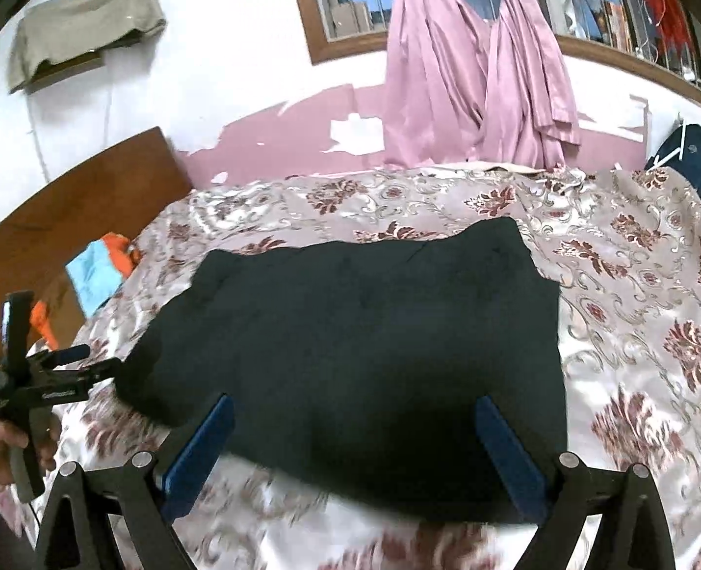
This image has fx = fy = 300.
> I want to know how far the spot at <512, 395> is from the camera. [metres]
0.192
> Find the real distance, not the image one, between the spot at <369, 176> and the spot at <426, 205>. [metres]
0.212
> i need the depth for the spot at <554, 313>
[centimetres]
23.9
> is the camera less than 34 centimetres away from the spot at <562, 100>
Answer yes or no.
no
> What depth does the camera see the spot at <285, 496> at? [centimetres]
25.1
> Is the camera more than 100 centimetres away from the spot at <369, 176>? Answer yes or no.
no
